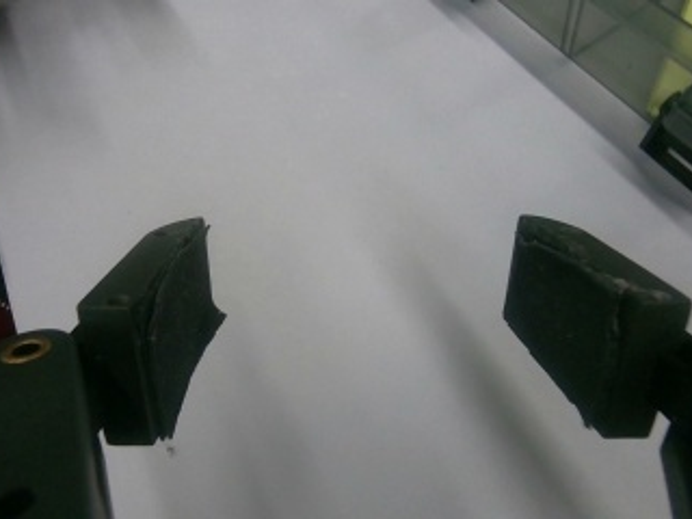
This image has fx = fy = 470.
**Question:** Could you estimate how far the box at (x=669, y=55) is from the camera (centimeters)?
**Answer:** 13.4

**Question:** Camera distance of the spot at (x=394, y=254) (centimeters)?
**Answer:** 16.7

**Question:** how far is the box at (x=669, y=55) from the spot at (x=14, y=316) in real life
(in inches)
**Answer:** 10.2

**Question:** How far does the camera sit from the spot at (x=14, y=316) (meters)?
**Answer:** 0.200

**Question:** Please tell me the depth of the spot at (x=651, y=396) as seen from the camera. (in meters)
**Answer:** 0.075

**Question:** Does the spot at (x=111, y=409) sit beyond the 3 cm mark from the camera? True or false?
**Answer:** true

